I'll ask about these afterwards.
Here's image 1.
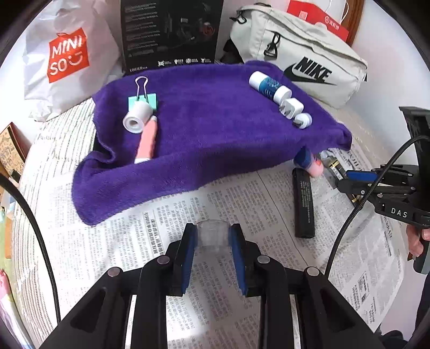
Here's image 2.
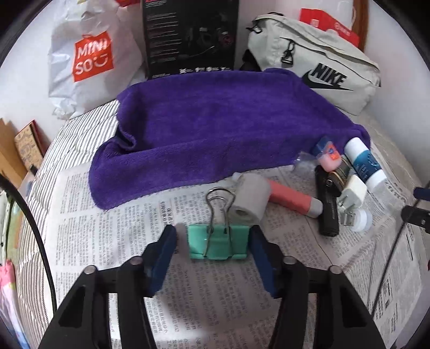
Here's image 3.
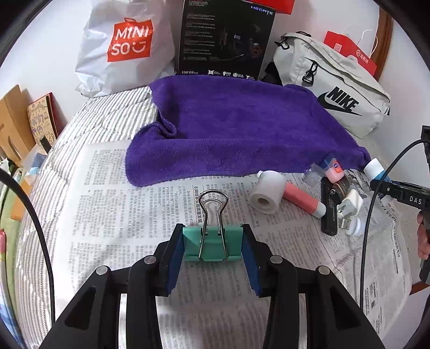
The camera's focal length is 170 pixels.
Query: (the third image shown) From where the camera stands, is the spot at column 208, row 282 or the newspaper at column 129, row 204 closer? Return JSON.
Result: {"result": "spot at column 208, row 282"}
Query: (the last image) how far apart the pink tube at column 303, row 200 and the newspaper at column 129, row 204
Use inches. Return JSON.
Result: {"result_in": 6.9}
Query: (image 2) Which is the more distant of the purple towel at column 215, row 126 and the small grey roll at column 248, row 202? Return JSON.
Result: {"result": "purple towel"}
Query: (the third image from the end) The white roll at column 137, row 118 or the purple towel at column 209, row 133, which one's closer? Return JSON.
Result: {"result": "white roll"}
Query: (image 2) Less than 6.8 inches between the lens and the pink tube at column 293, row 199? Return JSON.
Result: {"result": true}
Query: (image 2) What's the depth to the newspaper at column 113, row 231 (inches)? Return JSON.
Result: {"result_in": 4.8}
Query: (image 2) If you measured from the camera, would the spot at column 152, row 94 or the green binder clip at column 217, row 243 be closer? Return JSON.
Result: {"result": "green binder clip at column 217, row 243"}
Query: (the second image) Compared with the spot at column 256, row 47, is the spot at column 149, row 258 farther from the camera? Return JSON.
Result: {"result": false}
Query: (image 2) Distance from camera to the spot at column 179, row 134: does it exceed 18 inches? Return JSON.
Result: {"result": false}
